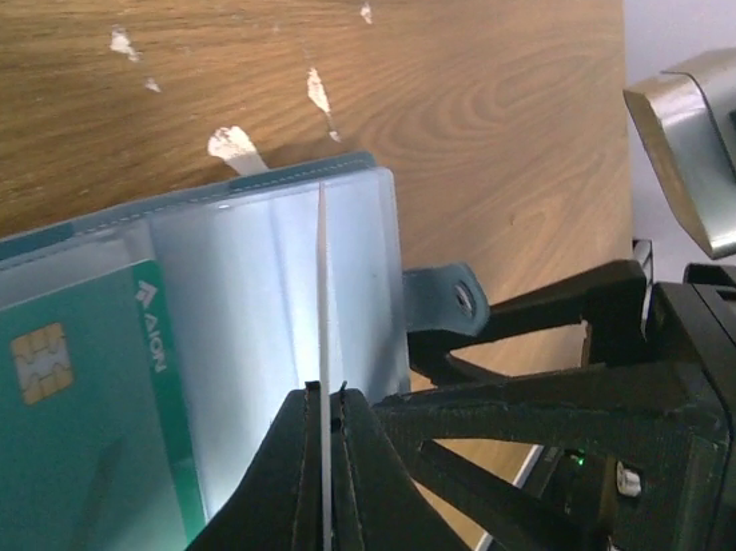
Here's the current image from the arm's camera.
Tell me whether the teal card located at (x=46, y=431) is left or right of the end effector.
left

